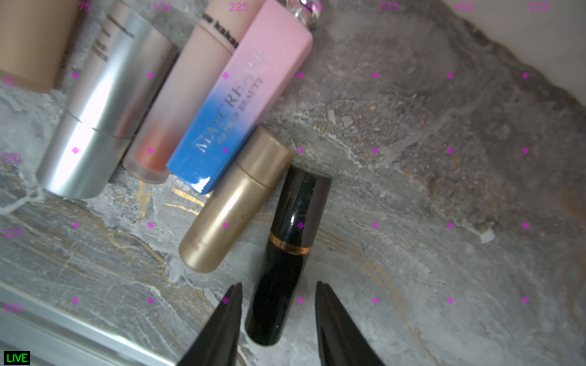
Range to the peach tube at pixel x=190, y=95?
Around 8.0 cm

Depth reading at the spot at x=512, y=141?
Around 9.2 cm

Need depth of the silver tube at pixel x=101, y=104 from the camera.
Around 8.0 cm

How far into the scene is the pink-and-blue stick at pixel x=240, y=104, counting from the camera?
Around 7.7 cm

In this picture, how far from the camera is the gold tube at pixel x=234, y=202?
Around 8.6 cm

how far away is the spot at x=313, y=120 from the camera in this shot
Around 9.5 cm

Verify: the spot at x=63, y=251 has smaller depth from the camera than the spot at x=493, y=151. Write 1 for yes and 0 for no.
0

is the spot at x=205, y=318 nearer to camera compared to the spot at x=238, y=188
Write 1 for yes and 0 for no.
0

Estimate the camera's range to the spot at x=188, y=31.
Around 9.3 cm

